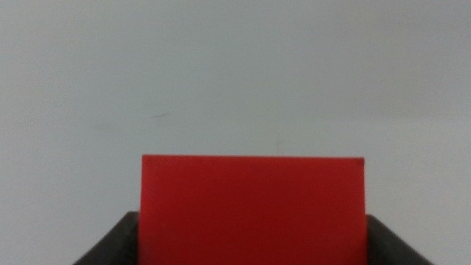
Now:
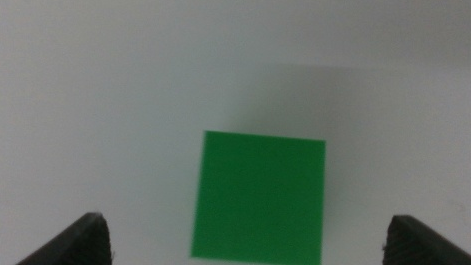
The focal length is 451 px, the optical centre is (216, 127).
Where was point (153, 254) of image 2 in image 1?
out of view
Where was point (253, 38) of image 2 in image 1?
out of view
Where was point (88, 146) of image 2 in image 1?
out of view
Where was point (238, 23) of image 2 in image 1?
out of view
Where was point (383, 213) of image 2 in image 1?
out of view
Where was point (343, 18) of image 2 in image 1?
out of view
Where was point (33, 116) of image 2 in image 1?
out of view
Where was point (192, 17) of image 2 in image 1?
out of view
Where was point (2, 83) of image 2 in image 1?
out of view
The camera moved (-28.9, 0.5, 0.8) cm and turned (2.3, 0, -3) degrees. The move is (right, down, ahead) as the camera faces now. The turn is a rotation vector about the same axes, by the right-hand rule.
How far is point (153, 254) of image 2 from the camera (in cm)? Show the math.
Match in image 1: out of view, so can't triangulate
Depth by eye: about 21.7 cm
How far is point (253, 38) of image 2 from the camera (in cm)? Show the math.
Match in image 1: out of view, so can't triangulate
Depth by eye: about 24.9 cm
